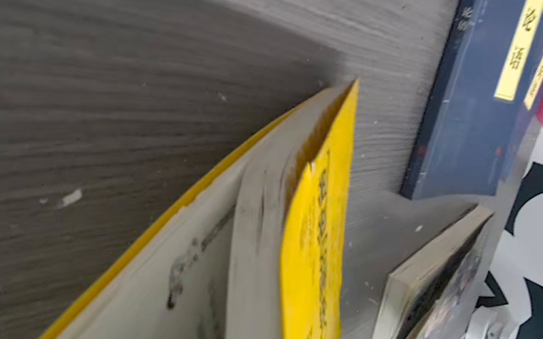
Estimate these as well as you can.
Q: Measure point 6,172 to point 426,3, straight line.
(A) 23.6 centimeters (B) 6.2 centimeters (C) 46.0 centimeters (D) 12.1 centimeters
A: A
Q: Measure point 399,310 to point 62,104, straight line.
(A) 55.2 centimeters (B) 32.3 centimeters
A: B
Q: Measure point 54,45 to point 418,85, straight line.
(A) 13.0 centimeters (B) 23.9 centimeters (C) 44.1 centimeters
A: B
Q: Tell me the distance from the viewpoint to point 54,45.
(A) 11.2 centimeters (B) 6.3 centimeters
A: A
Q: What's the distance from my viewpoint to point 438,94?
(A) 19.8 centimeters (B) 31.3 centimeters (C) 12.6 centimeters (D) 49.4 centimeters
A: B
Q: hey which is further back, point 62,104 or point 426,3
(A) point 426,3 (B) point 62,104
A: A
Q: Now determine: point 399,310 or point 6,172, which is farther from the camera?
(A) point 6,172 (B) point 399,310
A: B
